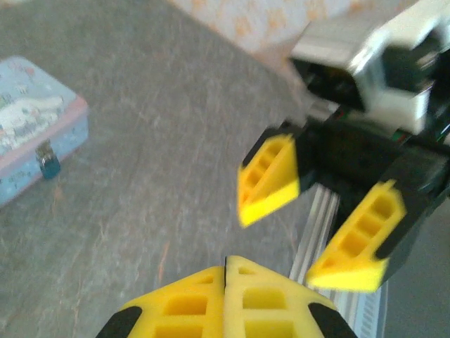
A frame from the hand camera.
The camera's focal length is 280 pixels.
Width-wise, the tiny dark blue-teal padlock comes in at 2.2 centimetres.
